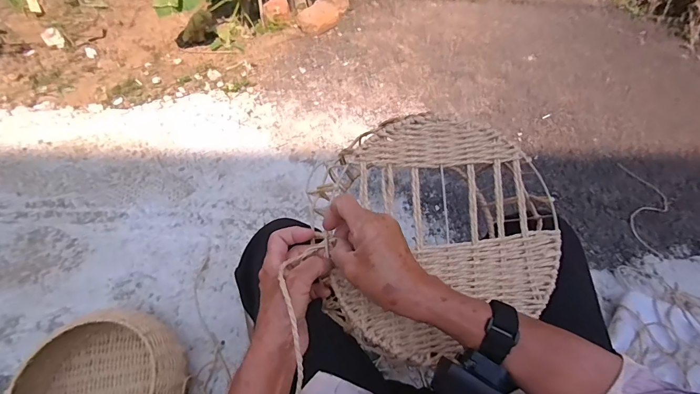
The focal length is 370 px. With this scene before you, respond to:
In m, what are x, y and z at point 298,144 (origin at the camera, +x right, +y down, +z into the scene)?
(-0.179, -0.183, 1.289)

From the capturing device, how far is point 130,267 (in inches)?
37.51

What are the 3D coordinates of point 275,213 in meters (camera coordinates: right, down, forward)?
(-0.220, 0.047, 1.100)

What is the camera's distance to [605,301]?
1027 mm

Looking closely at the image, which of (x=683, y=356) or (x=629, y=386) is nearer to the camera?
(x=629, y=386)

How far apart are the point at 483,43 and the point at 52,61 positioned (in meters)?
1.928

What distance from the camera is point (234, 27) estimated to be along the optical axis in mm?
1669

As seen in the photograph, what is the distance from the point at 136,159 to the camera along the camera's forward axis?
1.192 m

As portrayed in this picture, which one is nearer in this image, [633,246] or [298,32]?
[633,246]

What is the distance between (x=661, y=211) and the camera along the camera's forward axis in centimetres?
129.0

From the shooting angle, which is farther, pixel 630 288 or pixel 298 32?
pixel 298 32

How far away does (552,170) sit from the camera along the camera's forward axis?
4.391 ft

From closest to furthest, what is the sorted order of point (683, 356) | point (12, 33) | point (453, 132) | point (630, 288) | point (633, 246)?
point (453, 132), point (683, 356), point (630, 288), point (633, 246), point (12, 33)

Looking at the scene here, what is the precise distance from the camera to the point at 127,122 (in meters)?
1.299

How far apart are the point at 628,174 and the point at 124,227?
1708 mm

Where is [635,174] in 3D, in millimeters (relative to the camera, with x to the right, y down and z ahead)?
(1068, -85, 1390)

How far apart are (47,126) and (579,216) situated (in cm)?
180.1

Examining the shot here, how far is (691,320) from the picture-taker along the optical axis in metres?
0.955

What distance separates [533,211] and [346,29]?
5.208 feet

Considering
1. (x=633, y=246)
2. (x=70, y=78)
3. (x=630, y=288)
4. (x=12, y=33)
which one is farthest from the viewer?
(x=12, y=33)

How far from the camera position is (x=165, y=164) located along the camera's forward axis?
3.890ft

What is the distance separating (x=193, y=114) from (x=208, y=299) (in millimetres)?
725

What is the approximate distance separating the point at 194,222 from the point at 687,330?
1308mm
